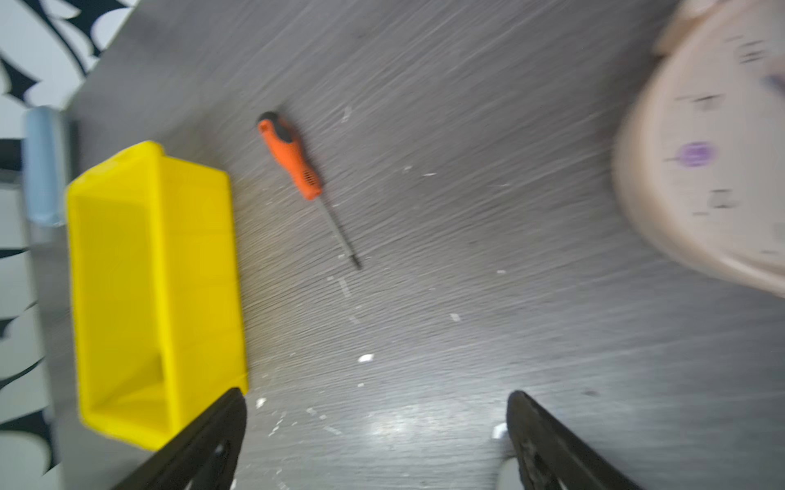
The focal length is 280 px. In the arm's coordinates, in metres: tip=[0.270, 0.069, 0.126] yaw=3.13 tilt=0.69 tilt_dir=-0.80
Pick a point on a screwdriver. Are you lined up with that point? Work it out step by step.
Screwdriver: pixel (297, 163)
Where the gripper would land if it went straight down: (457, 321)
Gap right in the image ~ -0.129 m
Gap up in the image ~ 0.116 m
Image right, in the arm's axes = (cos(yaw), sin(yaw)) = (cos(3.13), sin(3.13)) = (-1.000, 0.012)
Image up, in the arm's axes = (-sin(yaw), cos(yaw)) = (-0.012, -1.000)
Move = gap right * image right + gap up * image up = -0.129 * (-1.000, 0.012) + 0.116 * (-0.012, -1.000) = (0.128, -0.118) m
New position = tip + move = (0.270, 0.069) + (0.128, -0.118) = (0.398, -0.049) m
Distance to move = sqrt(0.128**2 + (-0.118)**2) = 0.174 m
Lined up (within 0.02 m)? 0.174 >= 0.02, so no
